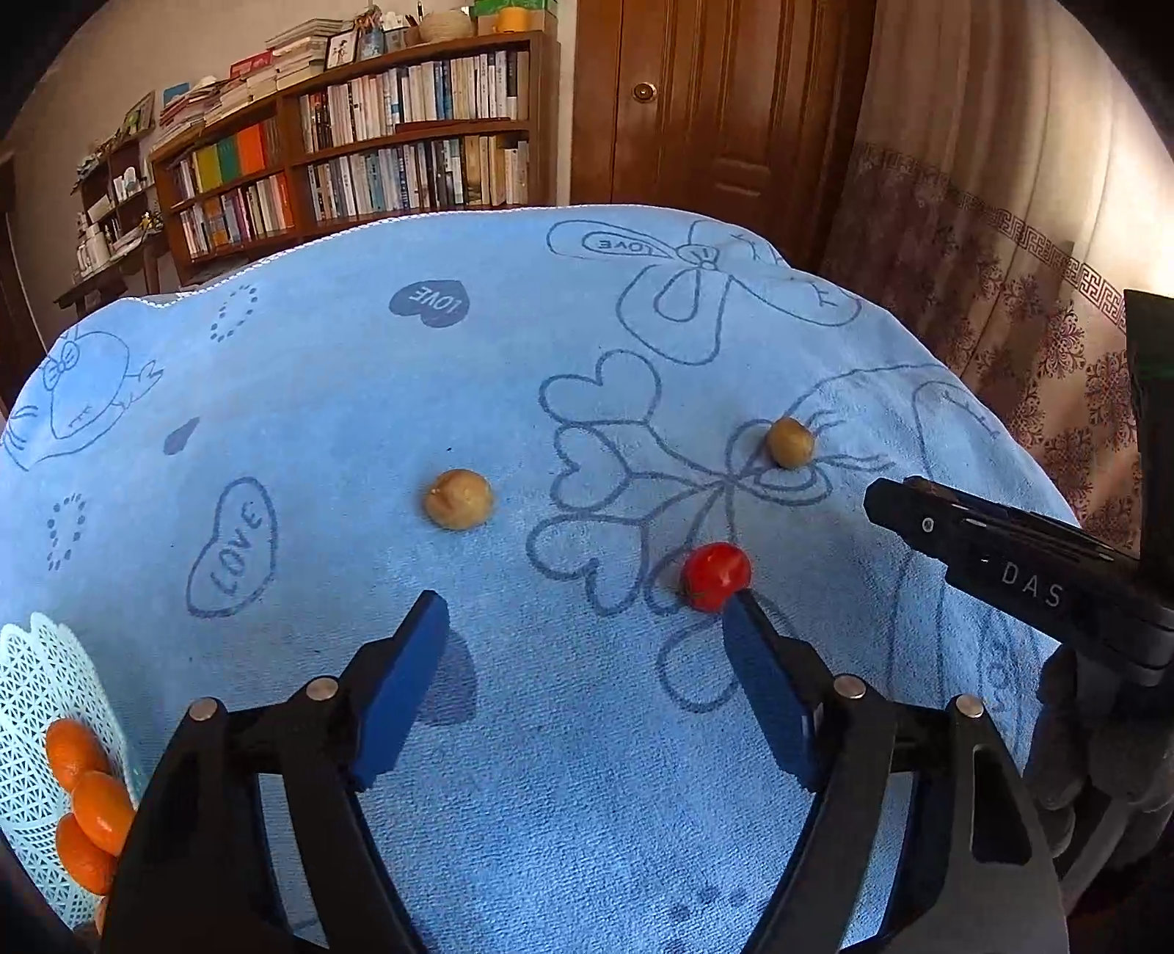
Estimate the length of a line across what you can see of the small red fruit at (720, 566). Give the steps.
Real span ≈ 2.9 cm
Edges: (685, 600), (740, 549)
Span in pixels = √((740 − 685)² + (600 − 549)²) = 75 px
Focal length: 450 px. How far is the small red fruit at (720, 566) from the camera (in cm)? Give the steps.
Distance from the camera = focal length × real span ÷ span in pixels = 450 × 2.9 ÷ 75 = 17.4 cm
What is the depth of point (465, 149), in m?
0.98
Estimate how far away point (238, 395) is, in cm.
24.1
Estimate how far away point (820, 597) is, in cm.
17.6
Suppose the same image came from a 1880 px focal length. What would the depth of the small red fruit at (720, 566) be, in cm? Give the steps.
Distance from the camera = focal length × real span ÷ span in pixels = 1880 × 2.9 ÷ 75 = 72.7 cm
